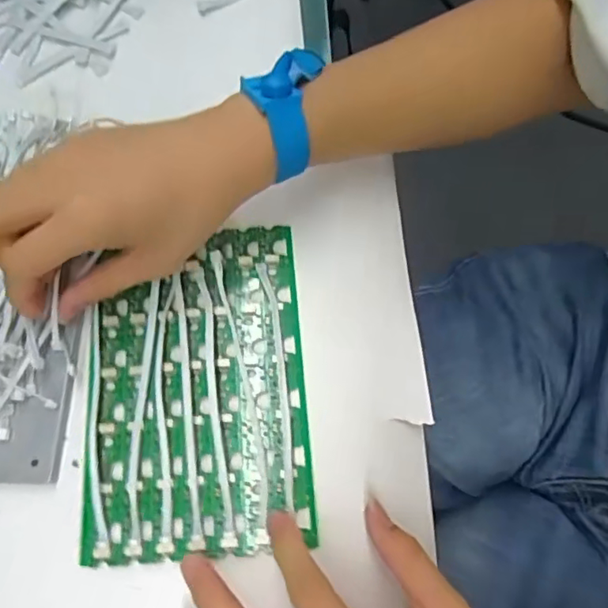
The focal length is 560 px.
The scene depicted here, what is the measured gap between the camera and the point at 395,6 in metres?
1.436

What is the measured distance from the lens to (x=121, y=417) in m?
0.307

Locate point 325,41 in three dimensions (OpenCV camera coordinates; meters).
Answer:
(0.015, -0.193, 0.413)

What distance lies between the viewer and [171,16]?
0.416 meters

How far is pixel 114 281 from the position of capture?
300 mm

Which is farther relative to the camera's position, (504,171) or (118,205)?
(504,171)

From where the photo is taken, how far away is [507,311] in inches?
16.92

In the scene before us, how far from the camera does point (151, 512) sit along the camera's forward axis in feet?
0.945

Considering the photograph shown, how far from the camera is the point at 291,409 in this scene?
12.07 inches

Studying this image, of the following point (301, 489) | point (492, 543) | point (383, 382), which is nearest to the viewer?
point (301, 489)

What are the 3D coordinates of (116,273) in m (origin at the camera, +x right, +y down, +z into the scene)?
(-0.101, -0.016, 0.298)

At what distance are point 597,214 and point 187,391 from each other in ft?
1.658

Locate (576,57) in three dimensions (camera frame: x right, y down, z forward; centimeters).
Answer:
(15.7, -14.2, 32.9)

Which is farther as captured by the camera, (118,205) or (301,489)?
(301,489)

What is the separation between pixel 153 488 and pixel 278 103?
0.210 m

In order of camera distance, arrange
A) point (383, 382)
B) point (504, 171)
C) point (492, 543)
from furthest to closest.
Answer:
point (504, 171), point (492, 543), point (383, 382)

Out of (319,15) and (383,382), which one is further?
(319,15)

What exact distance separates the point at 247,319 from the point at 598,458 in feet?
0.882

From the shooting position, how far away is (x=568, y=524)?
1.342 feet

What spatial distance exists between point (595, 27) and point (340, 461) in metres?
0.269

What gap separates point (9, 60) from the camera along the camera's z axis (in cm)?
39.8

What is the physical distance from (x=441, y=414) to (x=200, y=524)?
0.631ft

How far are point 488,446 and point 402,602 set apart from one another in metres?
0.155
